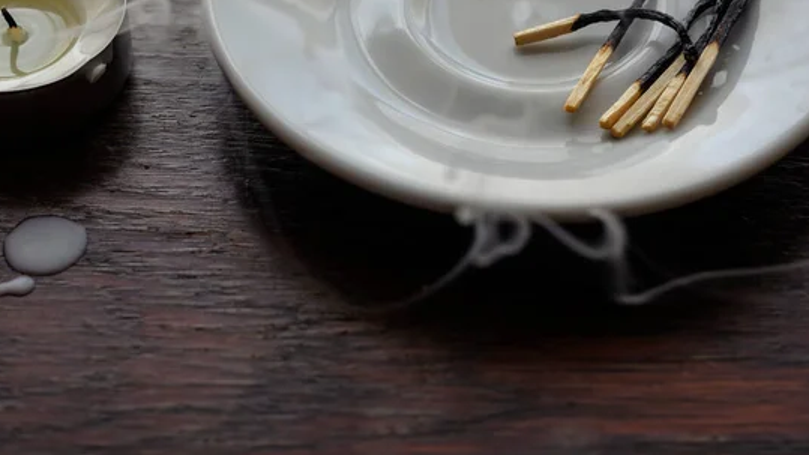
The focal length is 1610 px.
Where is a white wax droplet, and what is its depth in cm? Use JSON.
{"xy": [45, 245], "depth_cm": 27.6}
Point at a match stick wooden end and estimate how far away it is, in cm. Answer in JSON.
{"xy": [692, 86], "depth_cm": 28.3}
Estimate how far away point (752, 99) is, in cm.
27.8
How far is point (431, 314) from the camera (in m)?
0.27
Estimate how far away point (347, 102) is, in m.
0.28
